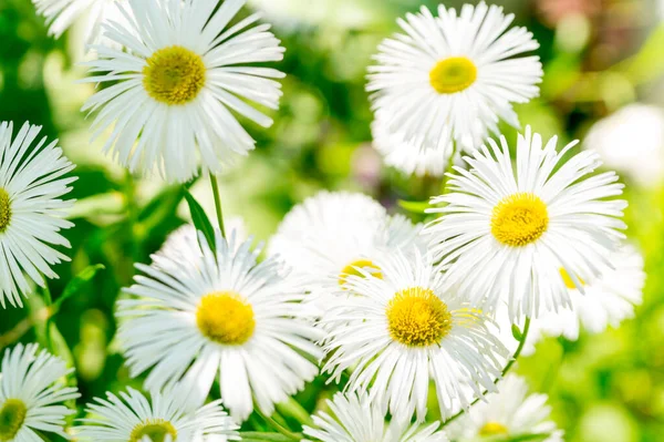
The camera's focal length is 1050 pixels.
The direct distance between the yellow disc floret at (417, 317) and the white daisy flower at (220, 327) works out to 41 mm.
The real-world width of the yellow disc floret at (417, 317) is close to 14 mm.
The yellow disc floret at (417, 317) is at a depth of 215 mm.
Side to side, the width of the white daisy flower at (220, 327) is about 40 mm.
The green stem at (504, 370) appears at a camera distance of 219 mm.
